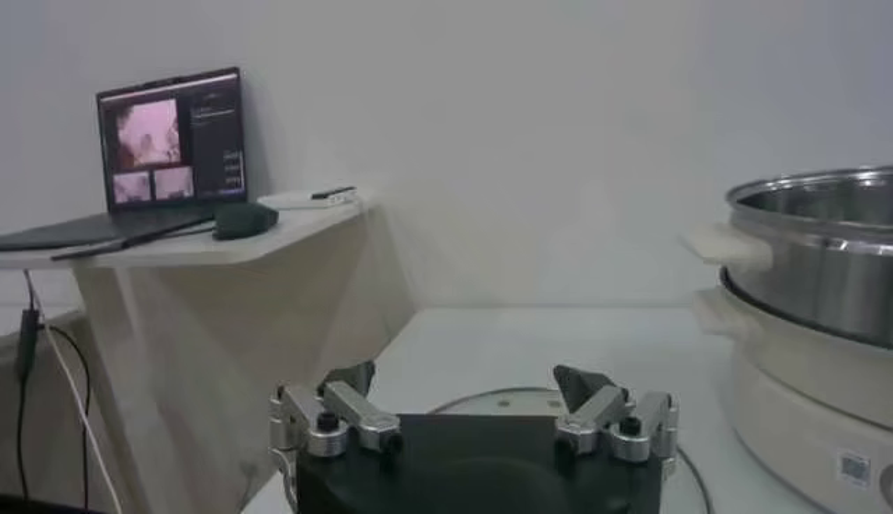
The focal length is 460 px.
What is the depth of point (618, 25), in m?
0.65
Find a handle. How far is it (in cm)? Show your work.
Pixel: (723, 246)
Edges: (683, 237), (772, 253)
Span in the image = √((772 - 683)² + (253 - 237)²) = 90 px
True span ≈ 6.7 cm
Distance from the camera = focal length × true span / span in the image = 460 × 6.7 / 90 = 34.2 cm
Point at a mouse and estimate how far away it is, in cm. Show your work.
Pixel: (243, 219)
Edges: (215, 221), (276, 221)
Span in the image = 276 - 215 = 61 px
True span ≈ 7.4 cm
Distance from the camera = focal length × true span / span in the image = 460 × 7.4 / 61 = 55.8 cm
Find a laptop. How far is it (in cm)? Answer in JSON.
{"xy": [169, 120], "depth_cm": 88.5}
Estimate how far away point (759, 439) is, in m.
0.38
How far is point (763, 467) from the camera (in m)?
0.39
